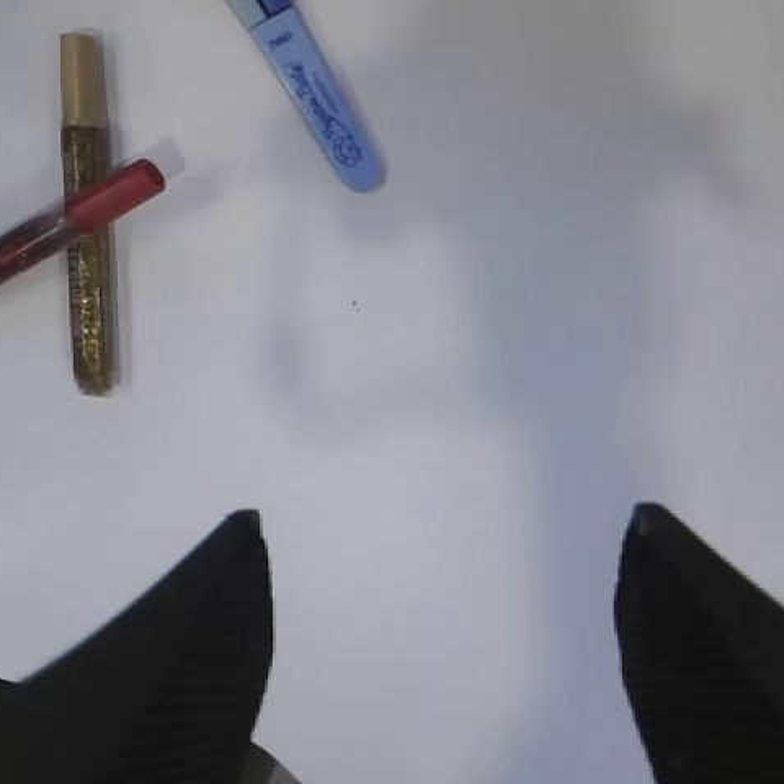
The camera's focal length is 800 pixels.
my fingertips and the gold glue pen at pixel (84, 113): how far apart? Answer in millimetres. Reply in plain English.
The gold glue pen at pixel (84, 113) sits 239mm from the gripper's fingertips.
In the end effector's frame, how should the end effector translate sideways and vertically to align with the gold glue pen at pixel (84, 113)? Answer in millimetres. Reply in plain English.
To line the gripper up with the gold glue pen at pixel (84, 113) in its own frame, it should move 123mm left and 34mm up.
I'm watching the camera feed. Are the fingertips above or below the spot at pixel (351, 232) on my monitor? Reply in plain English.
The fingertips appear below the spot at pixel (351, 232) in the picture.
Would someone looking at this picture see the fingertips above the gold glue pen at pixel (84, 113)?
No.
